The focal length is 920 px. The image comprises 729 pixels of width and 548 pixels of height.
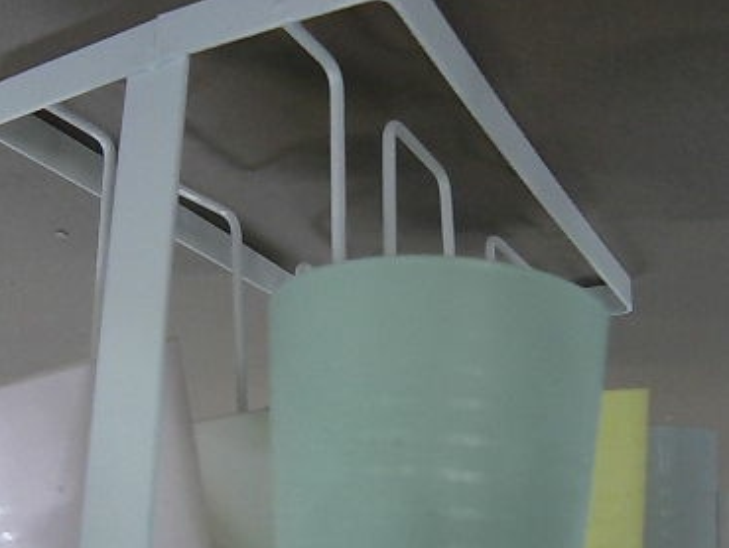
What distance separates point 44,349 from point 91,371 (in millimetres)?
315

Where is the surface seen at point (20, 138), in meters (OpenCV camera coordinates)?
(-0.102, -0.040, 0.274)

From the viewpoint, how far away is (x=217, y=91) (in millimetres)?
268

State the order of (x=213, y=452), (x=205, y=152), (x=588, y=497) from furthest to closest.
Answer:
(x=205, y=152)
(x=213, y=452)
(x=588, y=497)

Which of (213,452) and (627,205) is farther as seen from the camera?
(627,205)

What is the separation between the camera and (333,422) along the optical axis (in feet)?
0.572

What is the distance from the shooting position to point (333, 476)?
0.564 ft

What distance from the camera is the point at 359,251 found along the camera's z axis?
372 millimetres

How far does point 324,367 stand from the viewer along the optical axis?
0.179m

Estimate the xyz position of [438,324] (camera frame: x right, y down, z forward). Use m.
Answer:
(0.014, 0.010, 0.173)

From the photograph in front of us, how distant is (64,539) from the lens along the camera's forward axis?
0.213 metres

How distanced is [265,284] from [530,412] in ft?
0.718

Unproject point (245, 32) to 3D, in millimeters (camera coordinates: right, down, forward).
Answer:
(-28, -56, 220)

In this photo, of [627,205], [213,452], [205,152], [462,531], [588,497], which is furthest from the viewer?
[627,205]

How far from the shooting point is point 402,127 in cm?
26.0

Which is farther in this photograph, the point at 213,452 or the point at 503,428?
the point at 213,452

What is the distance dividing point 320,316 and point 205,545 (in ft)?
0.321

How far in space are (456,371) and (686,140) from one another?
15.5 cm

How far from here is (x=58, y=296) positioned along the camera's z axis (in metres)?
0.430

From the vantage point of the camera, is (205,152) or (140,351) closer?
(140,351)

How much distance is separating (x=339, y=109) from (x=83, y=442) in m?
0.102

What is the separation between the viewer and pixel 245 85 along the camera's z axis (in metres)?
0.265

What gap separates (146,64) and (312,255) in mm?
153
